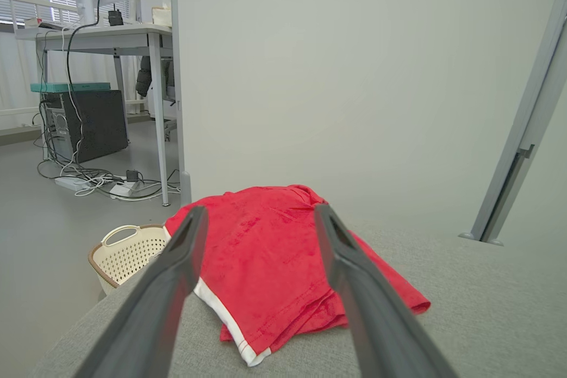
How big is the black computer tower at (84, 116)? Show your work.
Actual size ~ 48.6 cm
Endpoints: (82, 91), (89, 159)
Size in the image = sqrt((89 - 82)**2 + (159 - 91)**2) = 68 px
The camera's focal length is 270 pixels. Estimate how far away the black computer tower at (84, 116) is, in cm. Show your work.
Depth = focal length * actual size / size in the image = 270 * 48.6 / 68 = 193.0 cm
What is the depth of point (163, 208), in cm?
141.1
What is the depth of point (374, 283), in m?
0.070
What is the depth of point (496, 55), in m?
0.588
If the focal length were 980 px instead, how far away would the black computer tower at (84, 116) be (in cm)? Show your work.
Depth = focal length * actual size / size in the image = 980 * 48.6 / 68 = 700.4 cm
